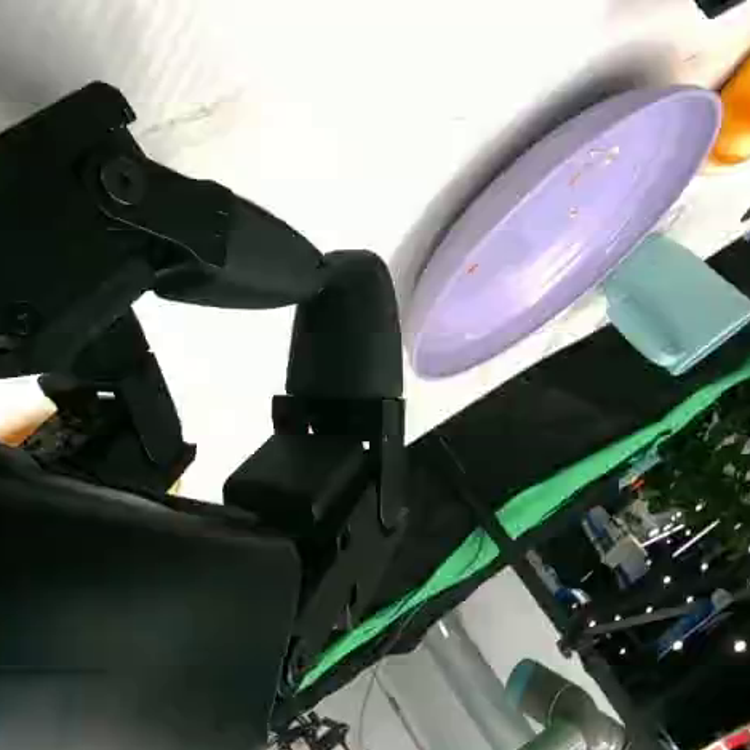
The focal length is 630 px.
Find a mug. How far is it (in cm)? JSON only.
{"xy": [677, 304], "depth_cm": 47.3}
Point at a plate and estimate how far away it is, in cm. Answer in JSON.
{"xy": [570, 223], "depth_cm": 36.6}
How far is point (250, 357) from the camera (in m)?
0.27
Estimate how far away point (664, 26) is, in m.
0.26
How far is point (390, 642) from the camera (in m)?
1.02
